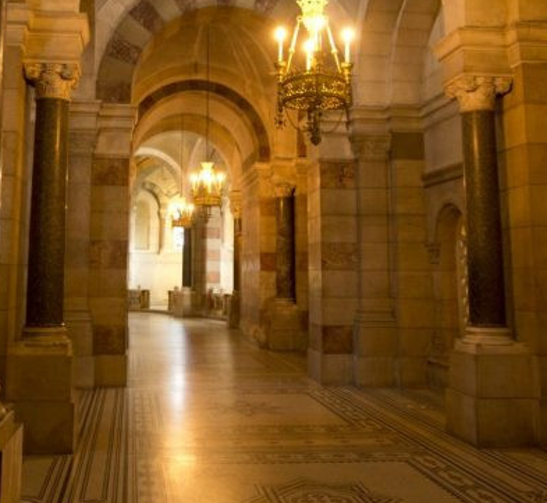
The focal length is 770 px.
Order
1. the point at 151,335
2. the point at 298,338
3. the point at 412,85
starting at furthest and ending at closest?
the point at 151,335, the point at 298,338, the point at 412,85

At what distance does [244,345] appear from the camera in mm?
16883

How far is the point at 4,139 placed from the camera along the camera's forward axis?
6.89m

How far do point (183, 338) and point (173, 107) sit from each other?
6.07m

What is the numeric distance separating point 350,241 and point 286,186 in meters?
5.04

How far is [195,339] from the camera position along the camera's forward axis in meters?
18.6

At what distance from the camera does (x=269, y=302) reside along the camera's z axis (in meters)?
16.3

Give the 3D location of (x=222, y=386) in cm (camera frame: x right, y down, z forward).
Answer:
(-67, 182, 1082)

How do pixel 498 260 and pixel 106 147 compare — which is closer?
pixel 498 260

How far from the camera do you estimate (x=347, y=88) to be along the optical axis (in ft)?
23.7

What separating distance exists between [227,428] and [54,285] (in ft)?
7.17

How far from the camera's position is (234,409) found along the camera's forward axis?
29.7 ft

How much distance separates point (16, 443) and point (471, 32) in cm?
543

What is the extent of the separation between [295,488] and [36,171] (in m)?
3.85

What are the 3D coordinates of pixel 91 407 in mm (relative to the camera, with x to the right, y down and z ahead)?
(-2058, 1770, 9341)

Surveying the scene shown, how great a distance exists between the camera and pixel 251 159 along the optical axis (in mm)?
17639

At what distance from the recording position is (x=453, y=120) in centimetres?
950

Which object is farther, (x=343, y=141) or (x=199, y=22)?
(x=199, y=22)

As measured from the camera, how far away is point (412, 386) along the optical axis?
10.5 m

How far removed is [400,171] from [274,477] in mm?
5675

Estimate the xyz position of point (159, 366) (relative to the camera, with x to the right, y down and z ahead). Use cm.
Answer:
(-186, 188, 1336)

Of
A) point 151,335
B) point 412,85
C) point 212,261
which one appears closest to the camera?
point 412,85

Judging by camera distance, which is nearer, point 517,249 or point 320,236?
point 517,249
